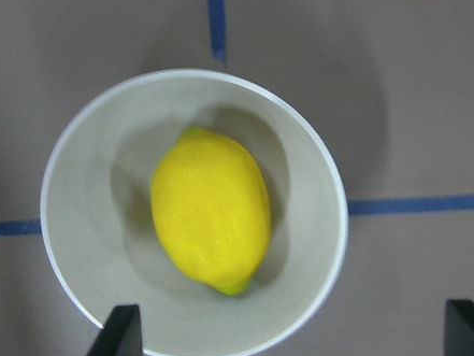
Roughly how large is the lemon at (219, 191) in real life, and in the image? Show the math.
Physical size ≈ 7.4 cm
Edges: (180, 270), (243, 146)
Apparent size = √((243 - 180)² + (270 - 146)²) = 139 px
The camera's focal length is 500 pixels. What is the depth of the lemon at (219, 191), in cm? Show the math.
Distance from the camera = focal length · physical size / apparent size = 500 · 7.4 / 139 = 26.6 cm
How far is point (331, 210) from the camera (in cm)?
24.8
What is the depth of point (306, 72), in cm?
29.5
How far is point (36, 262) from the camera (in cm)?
33.5
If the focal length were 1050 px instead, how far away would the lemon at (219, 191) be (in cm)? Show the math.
Distance from the camera = focal length · physical size / apparent size = 1050 · 7.4 / 139 = 55.9 cm
